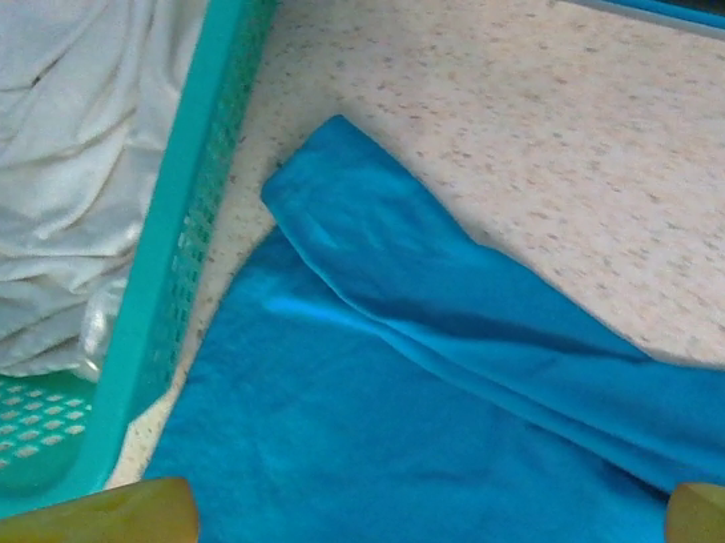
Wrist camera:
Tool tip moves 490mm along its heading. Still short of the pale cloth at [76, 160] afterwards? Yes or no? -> No
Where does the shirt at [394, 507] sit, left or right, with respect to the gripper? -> Left
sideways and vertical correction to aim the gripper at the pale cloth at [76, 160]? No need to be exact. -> Left: 187mm, then up: 24mm
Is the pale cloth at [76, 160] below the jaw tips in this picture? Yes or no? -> No
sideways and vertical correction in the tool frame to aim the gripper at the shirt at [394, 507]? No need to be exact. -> Left: 18mm, then down: 139mm
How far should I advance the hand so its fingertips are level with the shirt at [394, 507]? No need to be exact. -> 129mm
